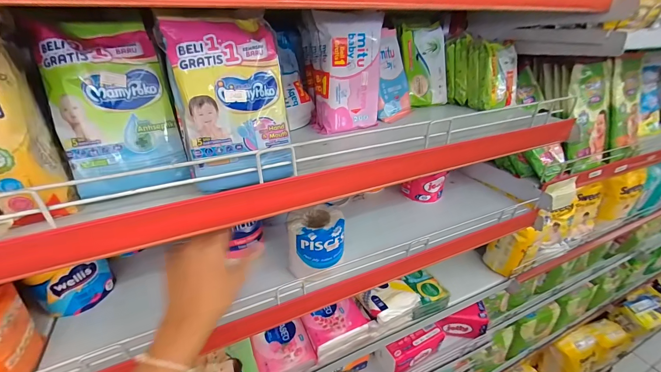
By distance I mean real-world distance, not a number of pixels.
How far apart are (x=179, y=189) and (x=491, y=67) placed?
0.599 meters

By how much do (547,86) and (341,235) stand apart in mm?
636

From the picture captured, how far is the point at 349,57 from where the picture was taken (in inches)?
17.93

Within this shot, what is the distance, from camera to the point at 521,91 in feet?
2.216

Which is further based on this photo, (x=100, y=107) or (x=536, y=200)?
(x=536, y=200)

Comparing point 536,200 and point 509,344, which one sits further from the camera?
point 509,344

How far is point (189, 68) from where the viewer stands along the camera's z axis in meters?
0.282

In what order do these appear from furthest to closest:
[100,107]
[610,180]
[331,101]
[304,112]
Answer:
[610,180] → [304,112] → [331,101] → [100,107]

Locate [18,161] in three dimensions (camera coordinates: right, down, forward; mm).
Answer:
(-264, -21, 249)

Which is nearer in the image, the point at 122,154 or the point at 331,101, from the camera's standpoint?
the point at 122,154

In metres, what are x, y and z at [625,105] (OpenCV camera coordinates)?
(0.735, -0.200, 0.733)

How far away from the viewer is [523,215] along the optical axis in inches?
26.18

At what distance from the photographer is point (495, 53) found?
580 millimetres

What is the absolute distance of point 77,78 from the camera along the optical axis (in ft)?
0.906

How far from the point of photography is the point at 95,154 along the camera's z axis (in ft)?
0.959

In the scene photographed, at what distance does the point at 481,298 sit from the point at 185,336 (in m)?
0.745

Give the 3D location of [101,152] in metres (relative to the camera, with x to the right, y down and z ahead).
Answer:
(-0.229, -0.033, 0.294)

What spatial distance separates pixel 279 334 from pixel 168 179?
0.395m

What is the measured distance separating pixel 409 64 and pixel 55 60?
57.2 cm

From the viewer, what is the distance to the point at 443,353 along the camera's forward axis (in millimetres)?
765

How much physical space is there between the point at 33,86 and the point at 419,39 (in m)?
0.634

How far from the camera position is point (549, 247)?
777 millimetres

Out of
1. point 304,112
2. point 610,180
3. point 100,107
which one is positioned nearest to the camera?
point 100,107
